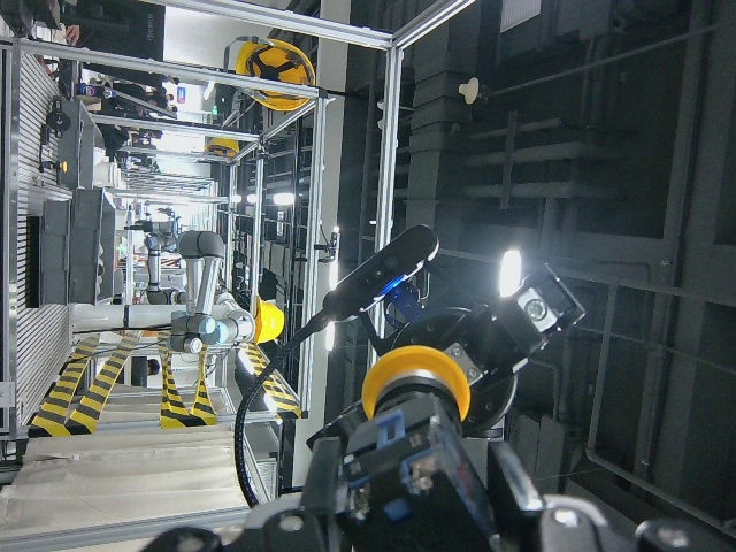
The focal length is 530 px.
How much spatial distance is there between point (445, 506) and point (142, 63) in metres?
1.799

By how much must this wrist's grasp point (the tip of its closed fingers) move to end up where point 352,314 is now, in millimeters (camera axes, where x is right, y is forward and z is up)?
(-24, 184, 34)

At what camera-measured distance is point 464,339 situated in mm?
259

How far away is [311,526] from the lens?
0.107m

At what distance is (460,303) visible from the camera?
16.73 inches

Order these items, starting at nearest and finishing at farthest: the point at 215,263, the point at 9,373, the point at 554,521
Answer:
the point at 554,521 → the point at 9,373 → the point at 215,263

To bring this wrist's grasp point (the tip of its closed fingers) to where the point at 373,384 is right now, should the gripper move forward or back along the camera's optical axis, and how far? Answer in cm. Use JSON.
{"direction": "forward", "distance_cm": 2.6}

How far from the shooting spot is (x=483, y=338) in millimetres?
250

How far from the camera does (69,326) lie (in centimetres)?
253.7

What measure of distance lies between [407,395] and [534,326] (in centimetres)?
8.9

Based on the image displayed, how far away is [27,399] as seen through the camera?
172.6cm

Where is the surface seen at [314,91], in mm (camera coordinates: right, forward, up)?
(-186, 1755, 615)

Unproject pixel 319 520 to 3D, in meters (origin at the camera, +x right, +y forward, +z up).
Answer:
(-0.011, 0.110, -0.050)

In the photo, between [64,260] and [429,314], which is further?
[64,260]

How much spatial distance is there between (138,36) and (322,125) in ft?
2.876

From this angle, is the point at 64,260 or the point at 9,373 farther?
the point at 64,260

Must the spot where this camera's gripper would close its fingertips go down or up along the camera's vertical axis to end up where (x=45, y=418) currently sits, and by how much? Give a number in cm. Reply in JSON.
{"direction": "down", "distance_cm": 41.6}

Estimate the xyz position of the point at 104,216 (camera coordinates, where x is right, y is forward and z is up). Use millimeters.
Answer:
(-916, 1829, 211)

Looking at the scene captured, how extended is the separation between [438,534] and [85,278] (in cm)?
189.3

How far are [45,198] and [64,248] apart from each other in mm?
282

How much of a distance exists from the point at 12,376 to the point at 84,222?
519 mm

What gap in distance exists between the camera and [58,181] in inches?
79.97

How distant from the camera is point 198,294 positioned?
8.092 ft

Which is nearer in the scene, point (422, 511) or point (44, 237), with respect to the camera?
point (422, 511)

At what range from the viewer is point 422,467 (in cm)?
12.2

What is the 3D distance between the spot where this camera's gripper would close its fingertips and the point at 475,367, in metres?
0.097

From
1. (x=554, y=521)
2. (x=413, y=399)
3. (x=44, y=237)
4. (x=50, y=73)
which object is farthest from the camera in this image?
(x=50, y=73)
